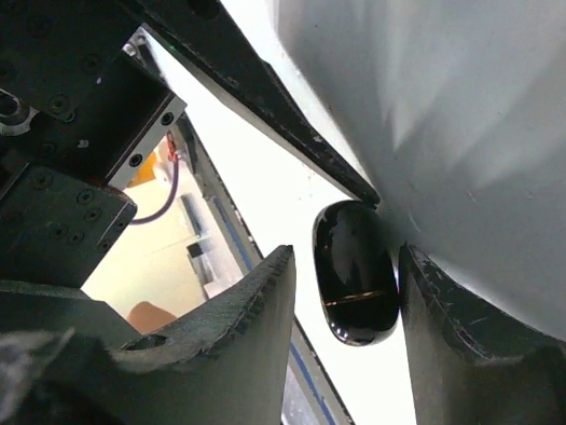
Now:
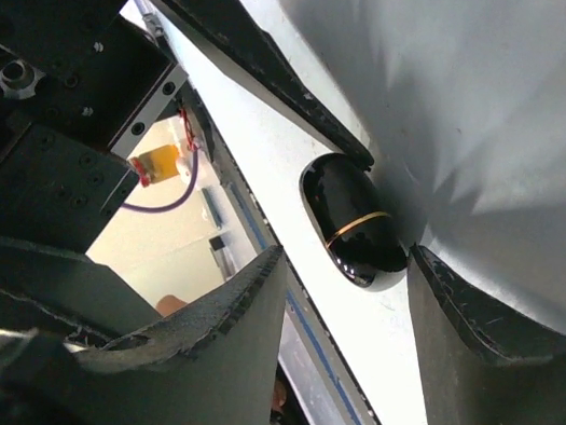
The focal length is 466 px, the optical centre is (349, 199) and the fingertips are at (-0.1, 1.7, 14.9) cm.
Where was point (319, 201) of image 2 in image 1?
[327, 249]
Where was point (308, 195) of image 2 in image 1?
[319, 244]
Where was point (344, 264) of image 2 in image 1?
[338, 328]
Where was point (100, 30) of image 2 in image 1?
[102, 68]
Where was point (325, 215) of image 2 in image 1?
[331, 264]
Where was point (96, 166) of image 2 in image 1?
[94, 202]
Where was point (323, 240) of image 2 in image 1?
[323, 295]
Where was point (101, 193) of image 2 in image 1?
[98, 228]
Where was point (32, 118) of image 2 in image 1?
[29, 157]
